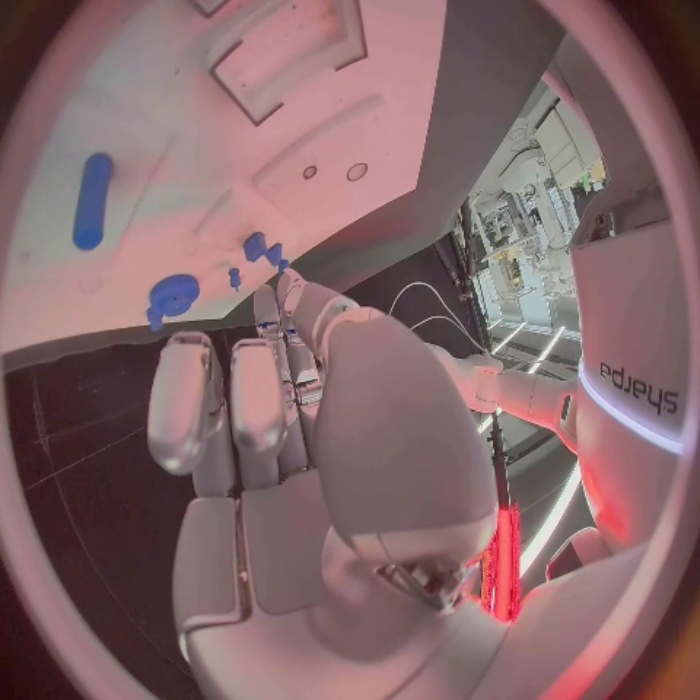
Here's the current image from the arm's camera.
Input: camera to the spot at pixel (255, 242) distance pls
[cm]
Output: 18.2 cm
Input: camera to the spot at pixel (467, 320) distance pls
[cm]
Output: 64.6 cm
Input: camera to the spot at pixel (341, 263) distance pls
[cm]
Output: 43.5 cm
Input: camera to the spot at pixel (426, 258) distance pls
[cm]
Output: 66.2 cm
